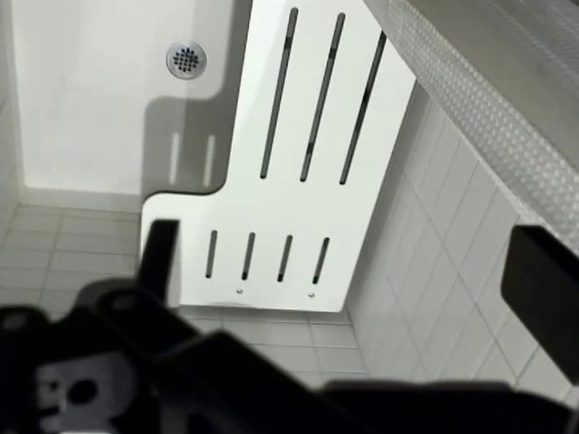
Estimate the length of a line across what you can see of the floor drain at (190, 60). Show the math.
True size ≈ 10.5 cm
Endpoints: (166, 60), (205, 60)
Size in the image = 205 - 166 = 39 px
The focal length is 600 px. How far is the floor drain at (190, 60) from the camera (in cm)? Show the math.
Depth = focal length · true size / size in the image = 600 · 10.5 / 39 = 161.5 cm
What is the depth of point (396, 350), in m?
1.34
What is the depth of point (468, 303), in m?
1.05
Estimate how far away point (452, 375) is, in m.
1.08
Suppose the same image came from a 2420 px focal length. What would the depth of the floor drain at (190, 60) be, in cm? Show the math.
Depth = focal length · true size / size in the image = 2420 · 10.5 / 39 = 651.5 cm
